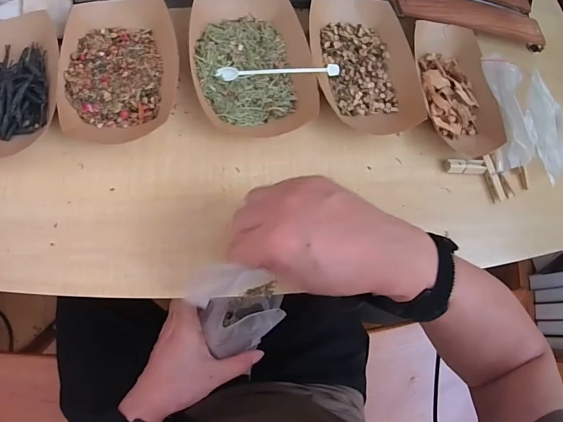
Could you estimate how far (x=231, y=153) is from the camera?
393 mm

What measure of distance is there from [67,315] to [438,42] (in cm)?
67.1

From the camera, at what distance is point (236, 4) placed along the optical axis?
1.327 feet

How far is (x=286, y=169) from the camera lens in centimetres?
40.4

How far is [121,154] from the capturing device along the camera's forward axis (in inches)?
14.48

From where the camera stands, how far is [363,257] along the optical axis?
0.876ft

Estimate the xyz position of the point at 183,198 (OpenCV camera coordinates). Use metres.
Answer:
(-0.092, -0.012, 0.371)

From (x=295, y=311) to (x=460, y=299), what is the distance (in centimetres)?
25.5

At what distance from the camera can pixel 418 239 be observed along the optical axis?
286 mm

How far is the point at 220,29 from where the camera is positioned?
39.2 centimetres

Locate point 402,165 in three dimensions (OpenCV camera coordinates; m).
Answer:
(0.136, -0.047, 0.430)

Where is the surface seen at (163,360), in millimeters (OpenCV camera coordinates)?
(-106, 147, 358)

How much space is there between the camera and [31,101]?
0.342 meters

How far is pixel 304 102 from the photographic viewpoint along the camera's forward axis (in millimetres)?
390

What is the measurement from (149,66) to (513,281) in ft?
3.422
